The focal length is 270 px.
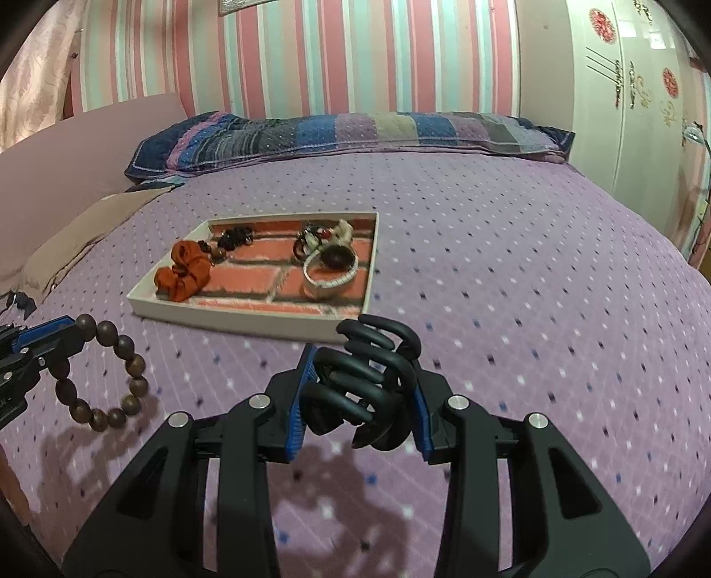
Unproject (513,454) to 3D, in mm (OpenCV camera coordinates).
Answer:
(47, 50, 59)

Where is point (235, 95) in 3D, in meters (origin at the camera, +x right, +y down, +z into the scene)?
(-0.790, -1.234, 1.376)

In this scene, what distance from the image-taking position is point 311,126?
1013 millimetres

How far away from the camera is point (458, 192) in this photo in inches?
23.17

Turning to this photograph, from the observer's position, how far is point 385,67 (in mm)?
1273

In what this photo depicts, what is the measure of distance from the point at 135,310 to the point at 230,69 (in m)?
1.798

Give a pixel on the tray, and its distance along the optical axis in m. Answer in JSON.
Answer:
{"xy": [249, 318], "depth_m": 0.260}

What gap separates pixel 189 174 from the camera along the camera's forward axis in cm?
101.7

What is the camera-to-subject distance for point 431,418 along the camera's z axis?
70mm

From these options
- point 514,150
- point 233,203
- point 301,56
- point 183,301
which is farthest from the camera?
point 301,56

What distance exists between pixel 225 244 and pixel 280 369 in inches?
11.01

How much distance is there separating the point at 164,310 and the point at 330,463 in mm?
263

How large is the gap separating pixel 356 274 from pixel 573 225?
0.516 meters

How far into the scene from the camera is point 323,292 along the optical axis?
0.310 m

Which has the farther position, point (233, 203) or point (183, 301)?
point (233, 203)

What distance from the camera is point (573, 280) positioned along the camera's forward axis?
0.314 metres

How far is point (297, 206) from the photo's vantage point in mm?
561

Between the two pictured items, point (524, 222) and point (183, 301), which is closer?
point (183, 301)
